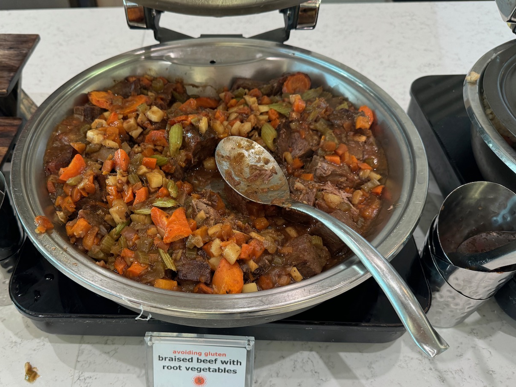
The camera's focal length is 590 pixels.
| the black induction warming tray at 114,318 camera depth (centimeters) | 53.4 |
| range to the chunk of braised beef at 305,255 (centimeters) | 50.8 |
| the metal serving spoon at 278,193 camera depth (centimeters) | 56.7 |
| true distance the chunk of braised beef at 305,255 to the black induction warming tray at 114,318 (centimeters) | 17.9 |
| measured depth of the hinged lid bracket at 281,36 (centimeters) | 67.1 |
